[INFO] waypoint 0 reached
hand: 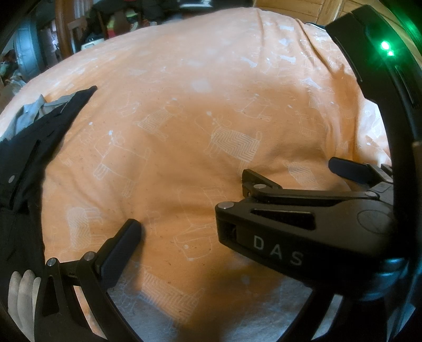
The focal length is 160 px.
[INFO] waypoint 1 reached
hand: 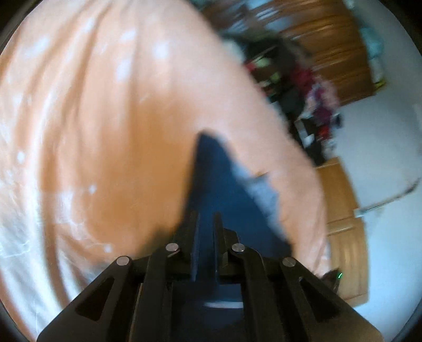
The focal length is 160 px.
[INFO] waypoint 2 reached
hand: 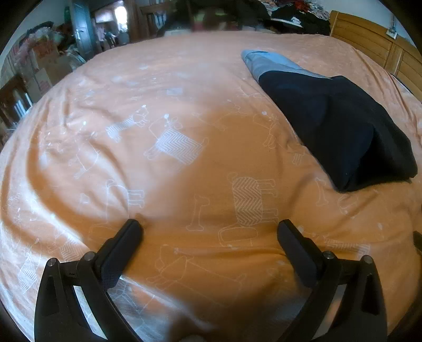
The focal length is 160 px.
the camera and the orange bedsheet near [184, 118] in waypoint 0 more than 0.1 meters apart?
Yes
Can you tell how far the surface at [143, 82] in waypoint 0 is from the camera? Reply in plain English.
The surface at [143, 82] in waypoint 0 sits about 0.196 meters away.
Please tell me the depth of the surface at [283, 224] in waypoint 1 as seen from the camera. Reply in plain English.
Its depth is about 0.533 meters.
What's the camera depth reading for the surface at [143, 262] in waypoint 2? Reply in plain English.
0.089 meters.
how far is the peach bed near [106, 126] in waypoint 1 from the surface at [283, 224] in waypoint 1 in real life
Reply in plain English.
Best guess: 0.590 meters.
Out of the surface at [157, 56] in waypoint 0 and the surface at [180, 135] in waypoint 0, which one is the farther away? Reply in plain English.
Looks like the surface at [157, 56] in waypoint 0.
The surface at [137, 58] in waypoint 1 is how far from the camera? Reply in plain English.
0.181 meters.
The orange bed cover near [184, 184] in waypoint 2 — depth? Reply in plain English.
It's roughly 0.123 meters from the lens.
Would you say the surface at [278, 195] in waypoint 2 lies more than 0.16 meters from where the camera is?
No
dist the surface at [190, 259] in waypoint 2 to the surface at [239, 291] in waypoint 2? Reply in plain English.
Approximately 0.037 meters.
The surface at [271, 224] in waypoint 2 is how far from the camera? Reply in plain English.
Roughly 0.106 meters.
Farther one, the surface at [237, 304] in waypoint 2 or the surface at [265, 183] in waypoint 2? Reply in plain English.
Probably the surface at [265, 183] in waypoint 2.
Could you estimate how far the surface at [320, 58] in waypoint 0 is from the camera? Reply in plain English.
Approximately 0.205 meters.
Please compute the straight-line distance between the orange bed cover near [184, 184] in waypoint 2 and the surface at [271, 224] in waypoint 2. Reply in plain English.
Around 0.071 meters.
